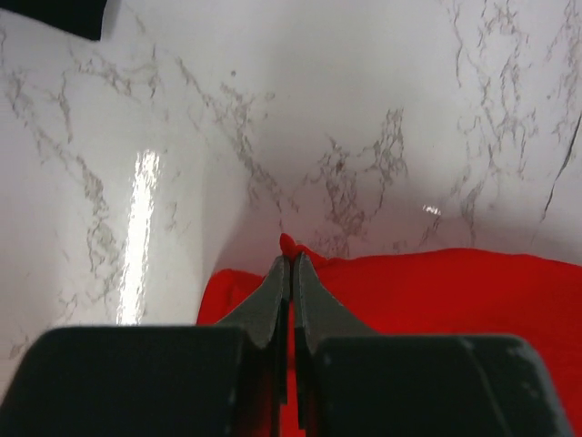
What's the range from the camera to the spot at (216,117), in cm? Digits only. 21.8
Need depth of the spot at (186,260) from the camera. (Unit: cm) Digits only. 23.7
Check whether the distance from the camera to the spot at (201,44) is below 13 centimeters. No.
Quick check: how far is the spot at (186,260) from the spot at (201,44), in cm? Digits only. 13.4
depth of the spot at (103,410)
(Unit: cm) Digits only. 2.9
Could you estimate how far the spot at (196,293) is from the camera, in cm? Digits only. 24.4
